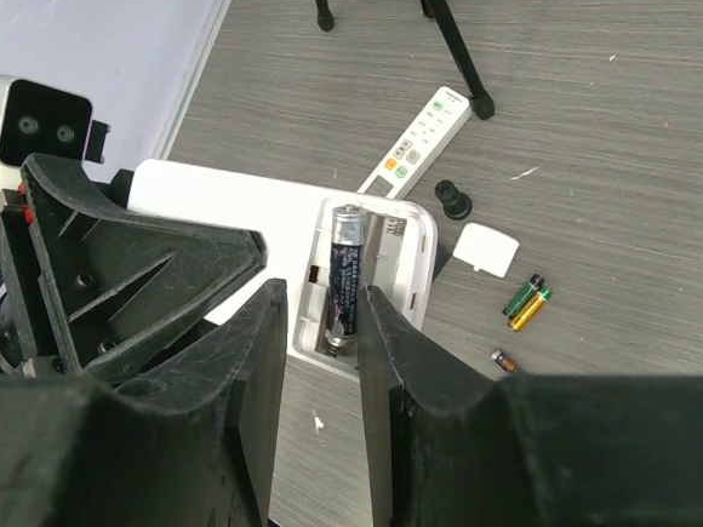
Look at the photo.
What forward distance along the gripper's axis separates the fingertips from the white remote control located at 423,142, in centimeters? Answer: Still 29.7 centimeters.
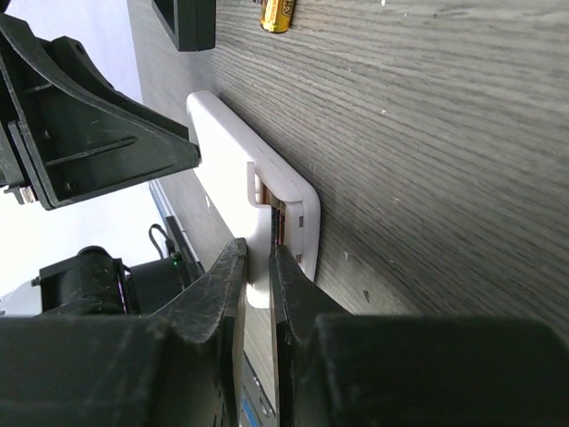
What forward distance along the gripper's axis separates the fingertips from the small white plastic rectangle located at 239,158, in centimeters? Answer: Still 4.1 centimeters.
